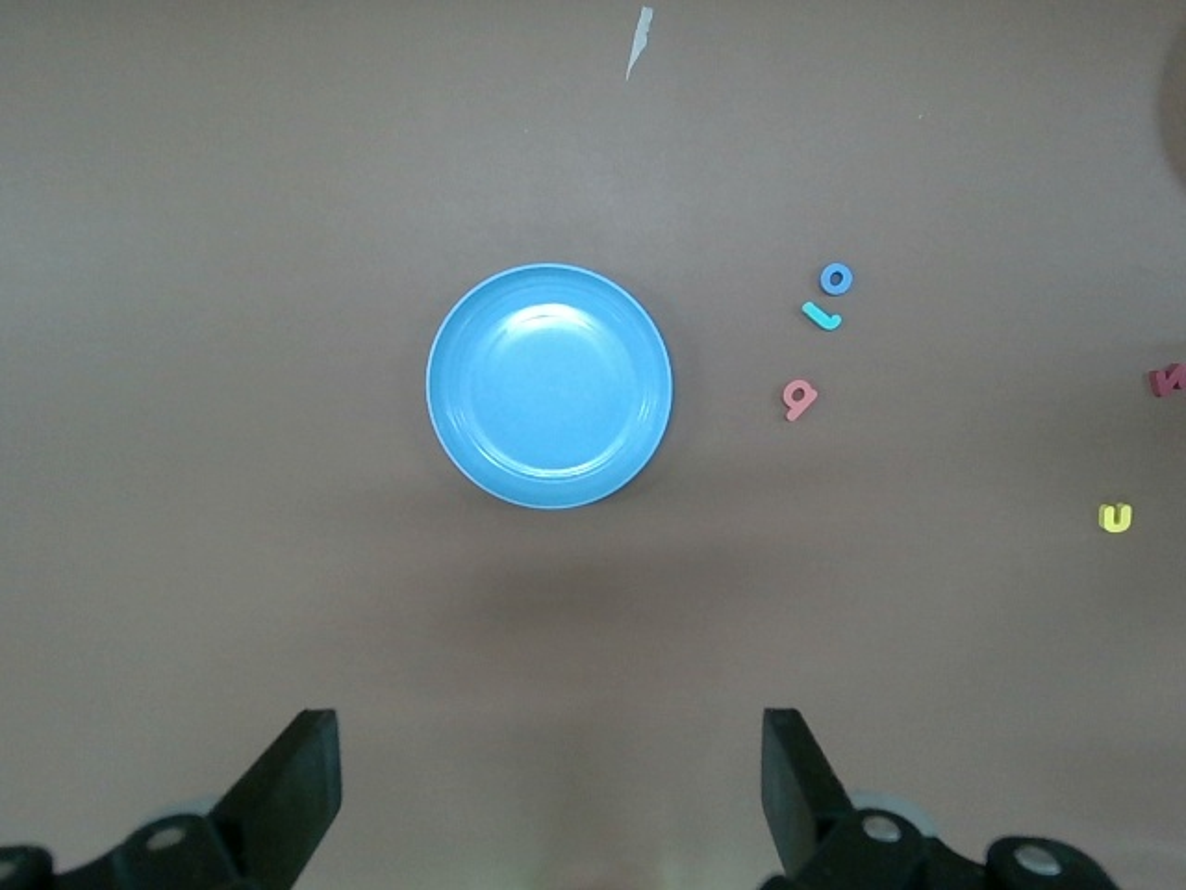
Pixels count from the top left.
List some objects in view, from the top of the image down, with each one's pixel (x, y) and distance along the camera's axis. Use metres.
- blue plate: [549, 386], 0.597 m
- red letter: [799, 395], 0.600 m
- yellow letter u: [1118, 518], 0.619 m

